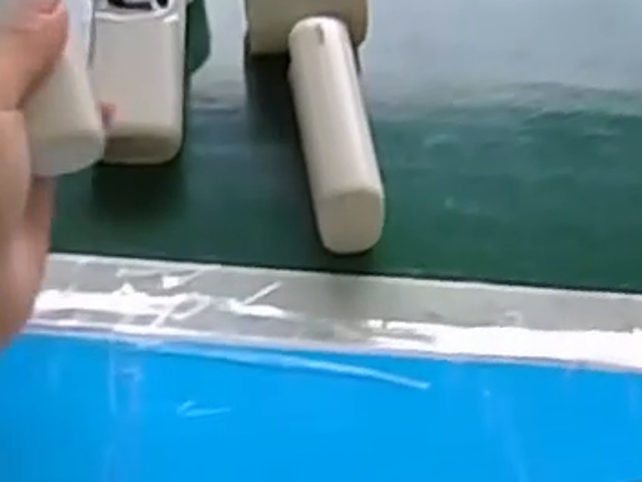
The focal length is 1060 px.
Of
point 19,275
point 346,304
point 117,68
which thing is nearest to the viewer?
point 19,275

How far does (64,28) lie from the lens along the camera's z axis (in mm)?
344

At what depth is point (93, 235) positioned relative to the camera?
452mm

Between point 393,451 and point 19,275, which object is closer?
point 19,275

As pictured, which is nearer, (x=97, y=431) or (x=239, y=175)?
(x=97, y=431)

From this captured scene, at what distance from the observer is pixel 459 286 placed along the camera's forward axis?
44.1 cm

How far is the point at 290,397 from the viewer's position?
0.400m

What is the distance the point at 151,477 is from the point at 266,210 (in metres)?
0.149

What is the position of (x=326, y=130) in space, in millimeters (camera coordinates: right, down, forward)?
(2, -47, 451)

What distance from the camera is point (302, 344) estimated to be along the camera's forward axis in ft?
1.365

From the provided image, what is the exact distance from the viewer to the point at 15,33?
0.329 m

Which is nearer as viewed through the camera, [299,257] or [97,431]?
[97,431]

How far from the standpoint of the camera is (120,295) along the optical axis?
1.389 ft

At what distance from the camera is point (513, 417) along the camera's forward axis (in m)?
0.385

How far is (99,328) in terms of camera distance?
40.7 cm

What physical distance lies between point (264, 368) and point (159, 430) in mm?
46

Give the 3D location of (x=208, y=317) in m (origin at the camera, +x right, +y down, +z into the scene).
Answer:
(-0.045, 0.030, 0.423)

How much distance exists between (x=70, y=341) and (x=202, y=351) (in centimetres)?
5.0

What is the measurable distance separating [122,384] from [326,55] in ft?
0.562

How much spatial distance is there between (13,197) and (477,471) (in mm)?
188

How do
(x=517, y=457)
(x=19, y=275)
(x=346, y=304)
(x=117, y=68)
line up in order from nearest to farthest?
1. (x=19, y=275)
2. (x=517, y=457)
3. (x=346, y=304)
4. (x=117, y=68)

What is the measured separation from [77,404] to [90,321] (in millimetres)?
38

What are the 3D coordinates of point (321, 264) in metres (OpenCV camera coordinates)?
(0.000, 0.010, 0.452)
